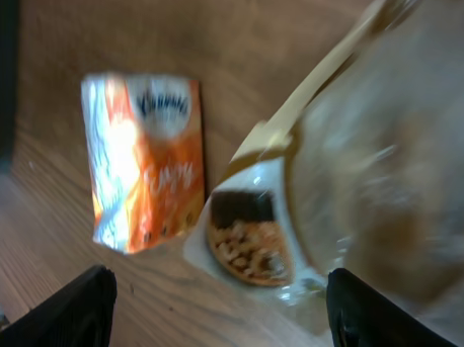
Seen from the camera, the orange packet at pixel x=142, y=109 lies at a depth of 132 mm.
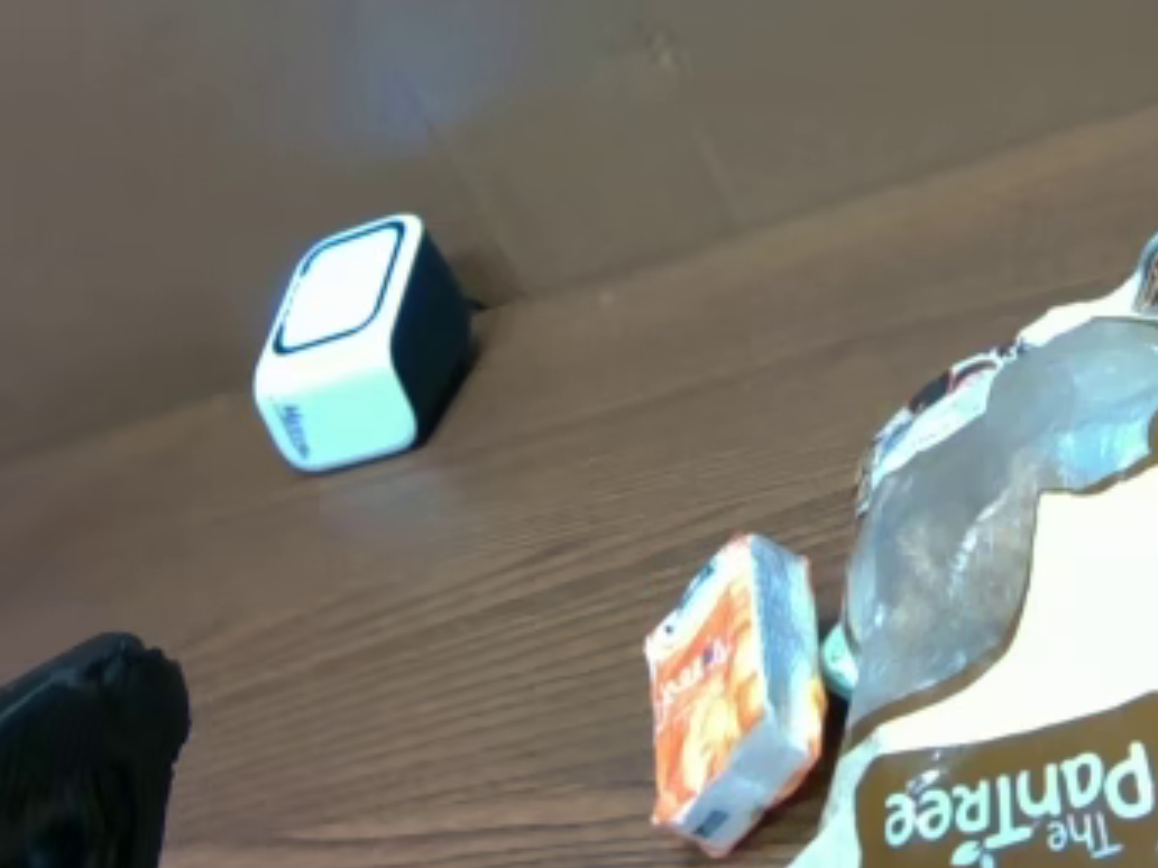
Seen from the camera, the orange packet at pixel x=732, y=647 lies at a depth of 301 mm.
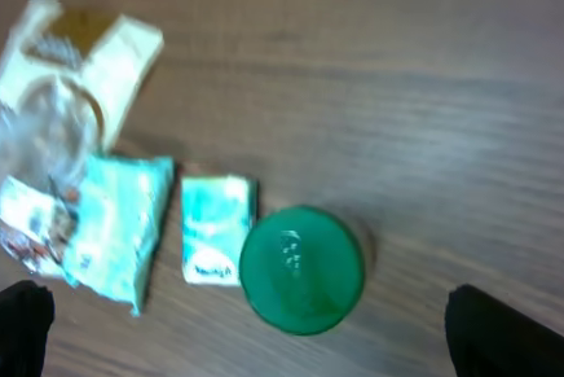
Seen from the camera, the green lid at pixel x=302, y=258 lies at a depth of 218 mm.
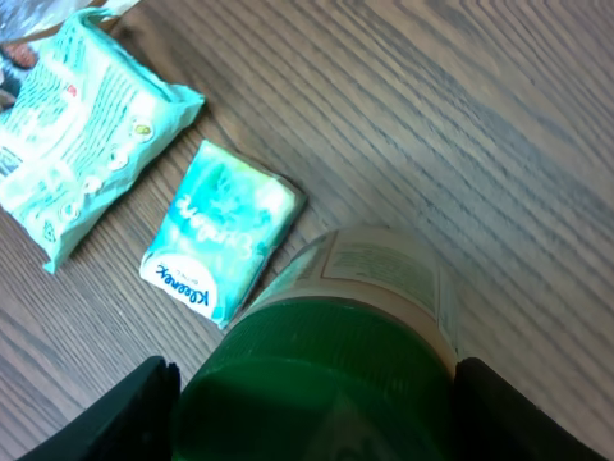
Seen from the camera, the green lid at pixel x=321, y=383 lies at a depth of 74 mm.
